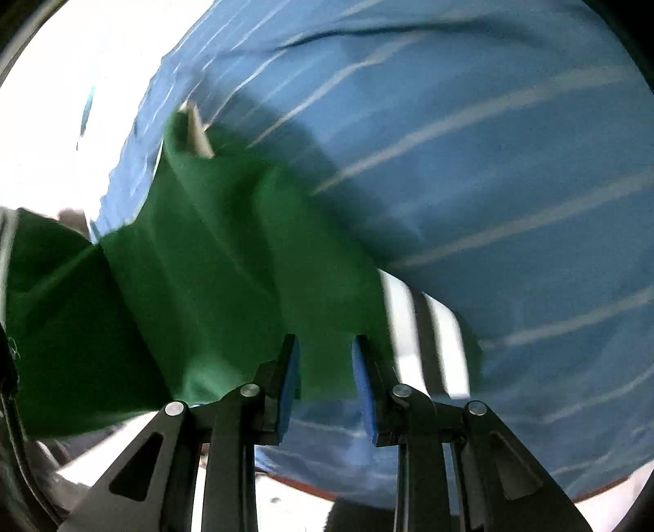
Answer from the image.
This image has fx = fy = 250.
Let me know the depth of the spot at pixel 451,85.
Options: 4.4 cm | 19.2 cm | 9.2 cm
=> 9.2 cm
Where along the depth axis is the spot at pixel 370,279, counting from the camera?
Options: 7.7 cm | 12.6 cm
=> 12.6 cm
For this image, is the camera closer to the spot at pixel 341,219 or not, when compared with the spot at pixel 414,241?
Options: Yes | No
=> No
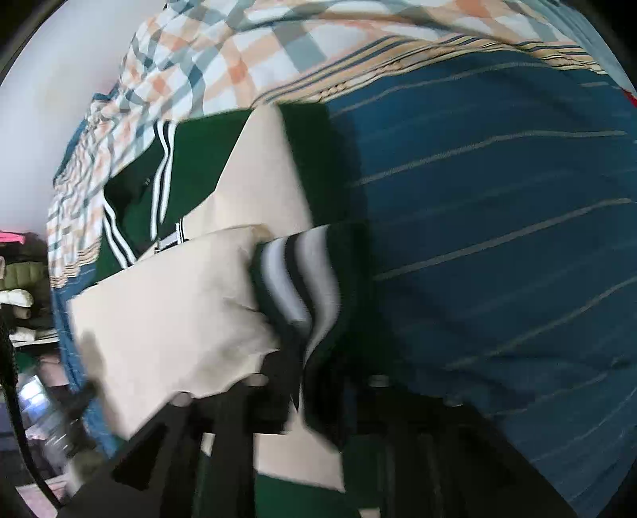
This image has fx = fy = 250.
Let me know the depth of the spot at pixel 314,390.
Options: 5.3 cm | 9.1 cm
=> 9.1 cm
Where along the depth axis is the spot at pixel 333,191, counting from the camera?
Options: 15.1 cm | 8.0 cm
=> 15.1 cm
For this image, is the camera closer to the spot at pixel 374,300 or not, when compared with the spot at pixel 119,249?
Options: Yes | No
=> Yes
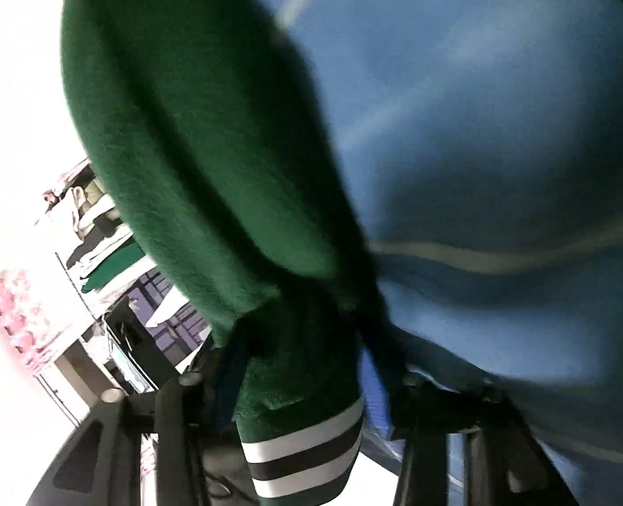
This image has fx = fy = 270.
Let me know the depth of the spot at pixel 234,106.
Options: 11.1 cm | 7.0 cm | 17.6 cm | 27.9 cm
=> 7.0 cm
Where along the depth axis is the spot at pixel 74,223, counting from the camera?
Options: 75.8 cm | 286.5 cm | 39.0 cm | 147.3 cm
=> 147.3 cm
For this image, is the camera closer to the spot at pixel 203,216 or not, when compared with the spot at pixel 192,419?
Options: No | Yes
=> No
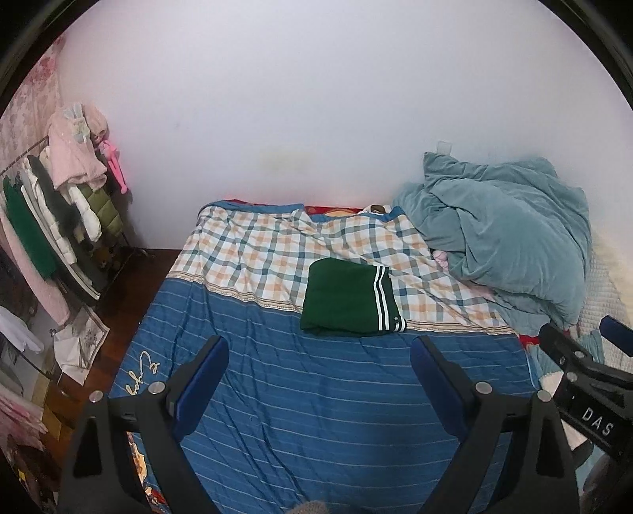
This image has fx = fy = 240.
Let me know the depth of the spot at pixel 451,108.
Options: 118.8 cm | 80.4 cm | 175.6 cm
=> 80.4 cm
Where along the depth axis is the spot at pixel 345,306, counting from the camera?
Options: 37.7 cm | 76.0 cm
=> 76.0 cm
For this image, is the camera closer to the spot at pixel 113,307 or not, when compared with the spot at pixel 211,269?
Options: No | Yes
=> No
